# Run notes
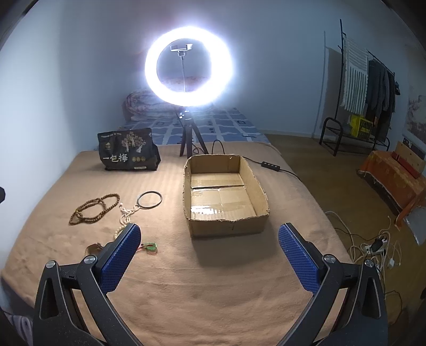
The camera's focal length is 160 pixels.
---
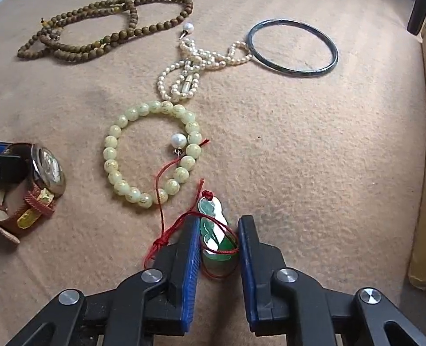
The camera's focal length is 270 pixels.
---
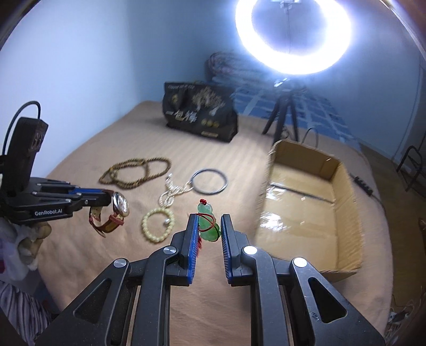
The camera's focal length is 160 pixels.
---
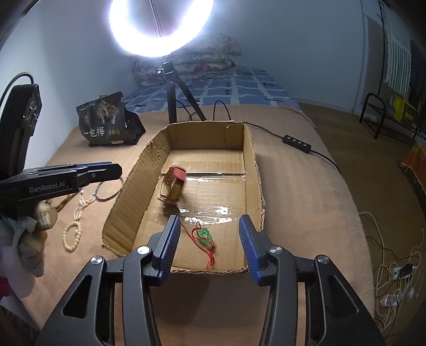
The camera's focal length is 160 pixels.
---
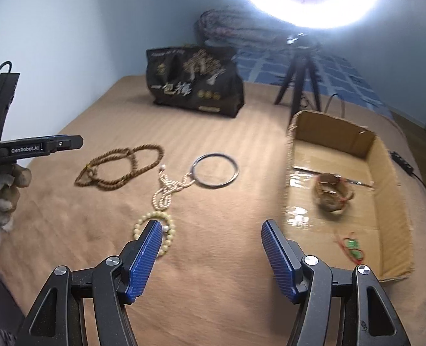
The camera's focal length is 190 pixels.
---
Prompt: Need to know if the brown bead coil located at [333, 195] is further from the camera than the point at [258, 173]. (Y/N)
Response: N.

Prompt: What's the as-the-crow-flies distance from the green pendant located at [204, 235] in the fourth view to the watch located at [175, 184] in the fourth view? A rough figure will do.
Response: Approximately 80 millimetres.

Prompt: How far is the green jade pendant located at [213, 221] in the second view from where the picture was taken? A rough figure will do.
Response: Approximately 123 millimetres.

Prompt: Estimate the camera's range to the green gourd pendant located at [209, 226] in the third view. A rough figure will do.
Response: Approximately 120 millimetres.

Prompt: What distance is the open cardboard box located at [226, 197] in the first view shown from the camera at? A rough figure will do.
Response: Approximately 429 millimetres.

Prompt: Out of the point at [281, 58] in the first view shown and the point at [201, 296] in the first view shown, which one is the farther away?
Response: The point at [281, 58] in the first view shown.

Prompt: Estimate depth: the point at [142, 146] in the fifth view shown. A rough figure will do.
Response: Approximately 340 millimetres.

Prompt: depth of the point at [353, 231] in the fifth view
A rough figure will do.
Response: Approximately 197 millimetres.

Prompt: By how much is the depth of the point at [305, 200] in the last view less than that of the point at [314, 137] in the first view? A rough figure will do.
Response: 1620 millimetres.

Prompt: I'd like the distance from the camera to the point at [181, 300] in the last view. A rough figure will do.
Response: Approximately 171 millimetres.

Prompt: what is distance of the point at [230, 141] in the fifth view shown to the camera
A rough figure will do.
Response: Approximately 338 millimetres.

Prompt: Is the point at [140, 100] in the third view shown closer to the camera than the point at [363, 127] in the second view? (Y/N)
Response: N.

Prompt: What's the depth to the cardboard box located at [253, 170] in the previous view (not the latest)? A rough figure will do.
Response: Approximately 216 millimetres.

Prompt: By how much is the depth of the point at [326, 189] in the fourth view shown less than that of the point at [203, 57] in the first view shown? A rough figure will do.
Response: 145 millimetres.

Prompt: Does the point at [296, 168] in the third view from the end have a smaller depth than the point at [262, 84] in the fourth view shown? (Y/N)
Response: Y.

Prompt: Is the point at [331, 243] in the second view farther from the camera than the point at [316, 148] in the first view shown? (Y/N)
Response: N.

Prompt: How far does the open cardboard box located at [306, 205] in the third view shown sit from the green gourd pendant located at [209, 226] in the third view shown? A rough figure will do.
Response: Approximately 237 millimetres.

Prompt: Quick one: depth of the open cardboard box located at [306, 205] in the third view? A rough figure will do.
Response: Approximately 268 millimetres.

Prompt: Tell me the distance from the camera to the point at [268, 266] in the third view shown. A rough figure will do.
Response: Approximately 64 millimetres.

